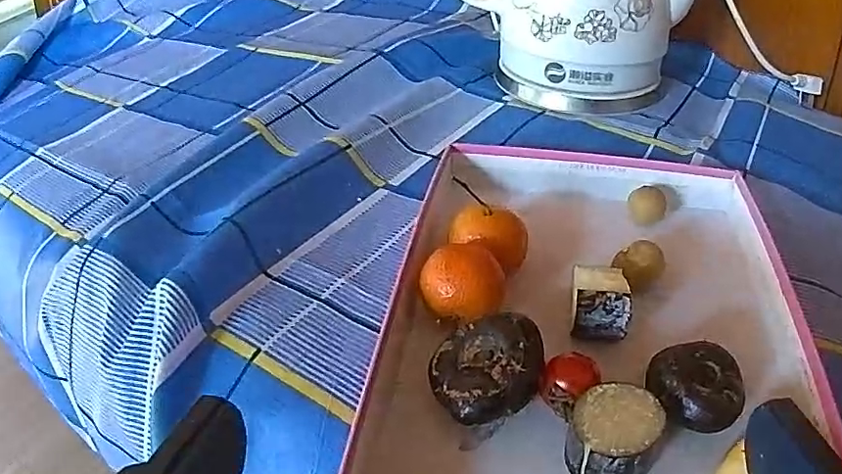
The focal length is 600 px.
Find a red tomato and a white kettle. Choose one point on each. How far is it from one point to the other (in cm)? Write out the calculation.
Red tomato: pixel (570, 379), depth ≈ 23.1 cm
White kettle: pixel (583, 2), depth ≈ 44.2 cm
Offset across the image ≈ 23.6 cm
Depth offset = 44.2 − 23.1 = 21.1 cm
Total distance = √(offset across the image² + depth offset²) = √(23.6² + 21.1²) = 31.7 cm
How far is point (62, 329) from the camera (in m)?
0.294
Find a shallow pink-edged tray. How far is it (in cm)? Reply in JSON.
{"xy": [392, 374], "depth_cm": 24.5}
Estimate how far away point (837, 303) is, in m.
0.311
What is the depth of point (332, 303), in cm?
29.3
